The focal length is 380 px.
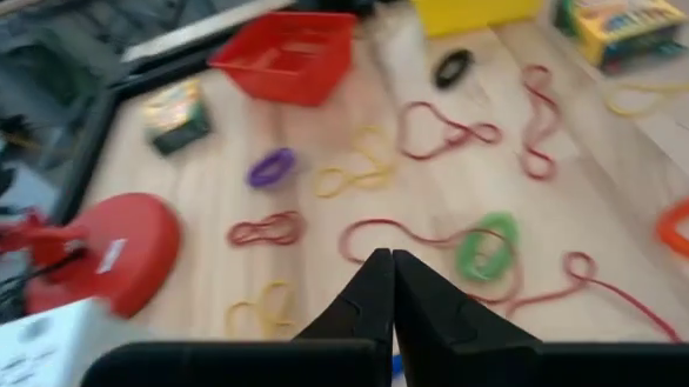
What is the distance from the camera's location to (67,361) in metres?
0.161

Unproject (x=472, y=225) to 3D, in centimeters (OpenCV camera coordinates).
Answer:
(10.0, 2.5, 29.4)

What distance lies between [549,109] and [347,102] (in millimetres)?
208

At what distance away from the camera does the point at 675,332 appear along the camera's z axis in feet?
0.692

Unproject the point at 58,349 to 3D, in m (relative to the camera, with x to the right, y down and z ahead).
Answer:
(-0.123, 0.067, 0.165)

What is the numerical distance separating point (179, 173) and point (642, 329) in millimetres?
449

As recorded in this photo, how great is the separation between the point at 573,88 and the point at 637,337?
0.752ft

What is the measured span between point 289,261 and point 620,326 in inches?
9.43

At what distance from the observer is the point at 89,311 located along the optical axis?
0.581ft

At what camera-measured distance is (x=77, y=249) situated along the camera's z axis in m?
0.354

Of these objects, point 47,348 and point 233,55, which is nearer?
point 47,348

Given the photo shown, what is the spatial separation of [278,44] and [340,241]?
1.074 feet

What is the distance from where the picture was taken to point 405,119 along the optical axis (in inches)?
15.35

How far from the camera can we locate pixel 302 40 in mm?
508

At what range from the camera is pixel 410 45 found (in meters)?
0.468

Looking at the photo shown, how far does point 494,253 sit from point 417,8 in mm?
305

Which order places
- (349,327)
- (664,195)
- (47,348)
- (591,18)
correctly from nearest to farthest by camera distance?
(349,327) → (47,348) → (664,195) → (591,18)

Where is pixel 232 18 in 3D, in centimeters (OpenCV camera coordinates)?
(-18.6, -29.1, 64.4)

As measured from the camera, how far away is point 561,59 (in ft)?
1.235

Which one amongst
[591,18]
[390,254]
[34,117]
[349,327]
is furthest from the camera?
[34,117]

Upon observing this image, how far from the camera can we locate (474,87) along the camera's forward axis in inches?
15.26

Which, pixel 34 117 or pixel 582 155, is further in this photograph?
pixel 34 117

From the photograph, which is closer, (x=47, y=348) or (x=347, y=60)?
(x=47, y=348)
